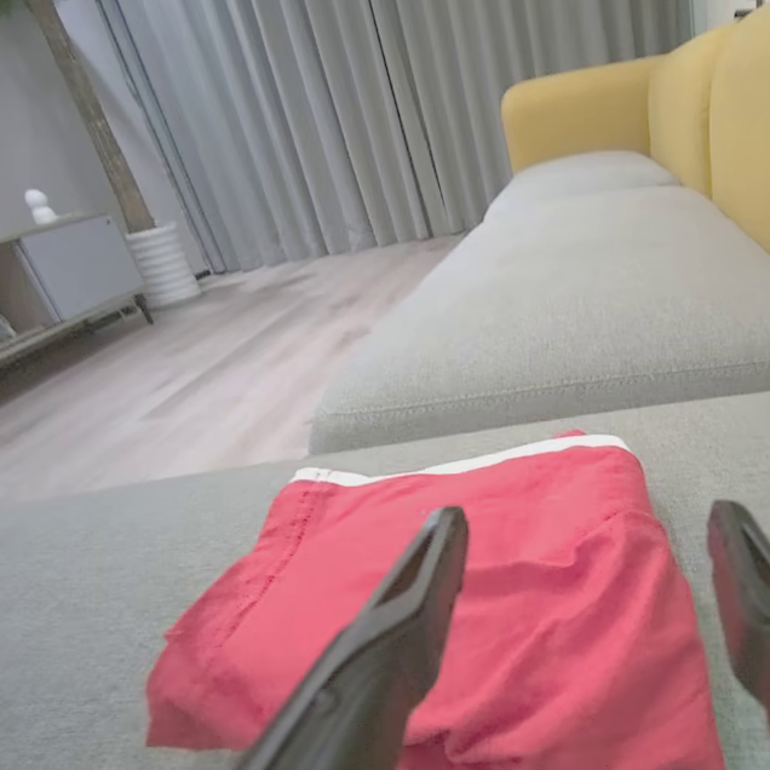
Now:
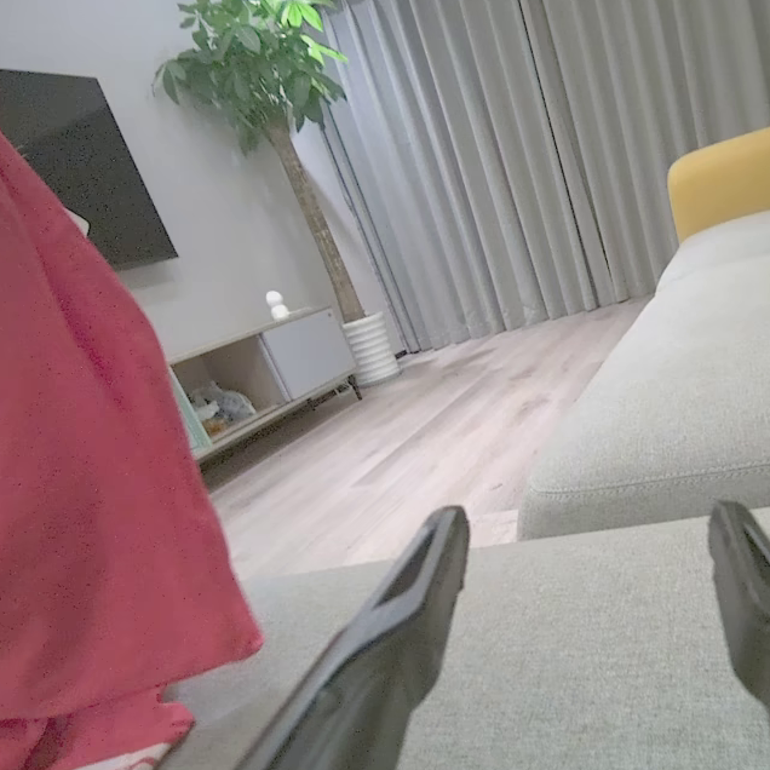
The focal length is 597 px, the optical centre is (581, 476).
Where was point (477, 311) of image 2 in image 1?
[294, 231]
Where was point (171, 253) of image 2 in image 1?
out of view
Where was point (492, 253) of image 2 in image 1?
[310, 167]
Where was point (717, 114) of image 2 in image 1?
[555, 43]
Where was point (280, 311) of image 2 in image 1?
[44, 215]
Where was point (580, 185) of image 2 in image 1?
[410, 102]
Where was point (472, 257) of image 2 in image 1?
[287, 169]
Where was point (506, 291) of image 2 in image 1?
[328, 211]
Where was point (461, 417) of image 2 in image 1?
[273, 346]
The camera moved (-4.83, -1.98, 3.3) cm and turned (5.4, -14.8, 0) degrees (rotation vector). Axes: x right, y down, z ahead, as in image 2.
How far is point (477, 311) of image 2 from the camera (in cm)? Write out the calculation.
Match in image 1: (294, 231)
Lens distortion: small
Without the rotation = (294, 231) rotated by (-5.4, 14.8, 0) degrees = (472, 311)
Disparity in x = 472 - 477 = -5 px, too small to triangulate
Depth ≈ 377.4 cm
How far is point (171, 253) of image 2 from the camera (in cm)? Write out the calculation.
Match in image 1: out of view, so can't triangulate
Depth ≈ 242.5 cm
